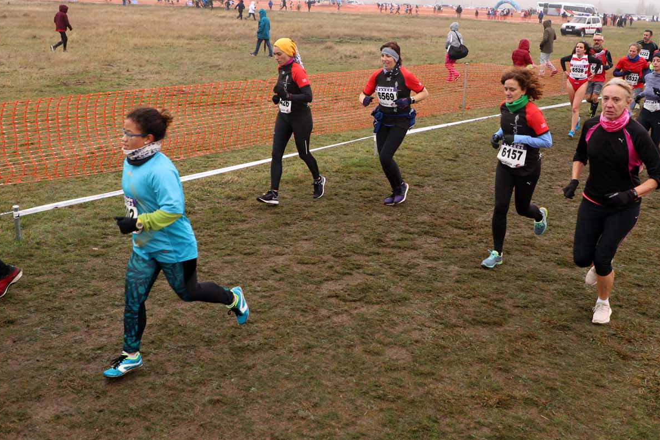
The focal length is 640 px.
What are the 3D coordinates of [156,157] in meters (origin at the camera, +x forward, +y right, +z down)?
(4.29, -1.12, -0.41)

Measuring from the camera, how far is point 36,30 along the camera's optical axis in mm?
34353

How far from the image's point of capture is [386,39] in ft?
118

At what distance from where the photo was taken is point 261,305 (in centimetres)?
579

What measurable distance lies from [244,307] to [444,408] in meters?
1.83

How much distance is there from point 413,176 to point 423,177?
0.16 metres

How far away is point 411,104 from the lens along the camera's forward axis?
801 centimetres

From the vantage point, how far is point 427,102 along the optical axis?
16.8 metres

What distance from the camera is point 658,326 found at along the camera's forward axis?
5.38 m

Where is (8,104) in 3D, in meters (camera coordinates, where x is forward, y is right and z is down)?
(13.66, -6.52, -2.37)

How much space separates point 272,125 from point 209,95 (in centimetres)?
376

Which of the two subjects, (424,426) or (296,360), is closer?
(424,426)

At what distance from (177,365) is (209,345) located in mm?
346

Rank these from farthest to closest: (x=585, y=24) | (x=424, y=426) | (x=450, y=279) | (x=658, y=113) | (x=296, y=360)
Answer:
1. (x=585, y=24)
2. (x=658, y=113)
3. (x=450, y=279)
4. (x=296, y=360)
5. (x=424, y=426)

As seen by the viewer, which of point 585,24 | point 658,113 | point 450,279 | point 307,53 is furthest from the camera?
point 585,24

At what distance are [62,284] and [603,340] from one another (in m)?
4.85

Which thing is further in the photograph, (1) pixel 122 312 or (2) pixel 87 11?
(2) pixel 87 11

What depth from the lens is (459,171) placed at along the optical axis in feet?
34.1

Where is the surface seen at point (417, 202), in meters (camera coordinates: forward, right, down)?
(8.80, 1.21, -0.25)

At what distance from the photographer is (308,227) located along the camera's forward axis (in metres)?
7.79

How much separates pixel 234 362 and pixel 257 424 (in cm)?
82

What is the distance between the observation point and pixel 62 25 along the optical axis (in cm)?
2473

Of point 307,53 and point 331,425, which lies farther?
point 307,53
